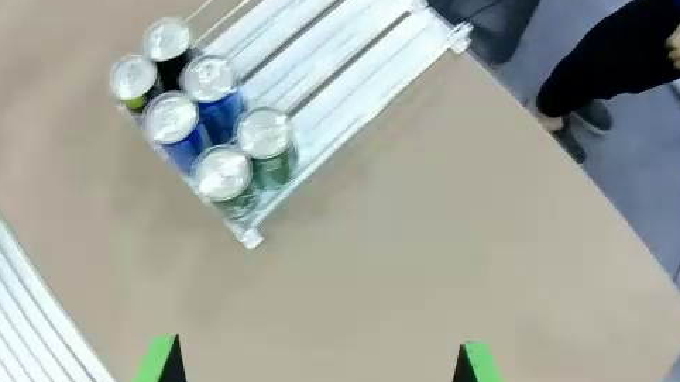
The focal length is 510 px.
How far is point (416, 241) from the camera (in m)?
0.578
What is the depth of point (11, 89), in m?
0.623
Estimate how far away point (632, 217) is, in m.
1.476
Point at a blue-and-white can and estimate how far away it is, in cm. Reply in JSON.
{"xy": [209, 81], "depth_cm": 46.7}
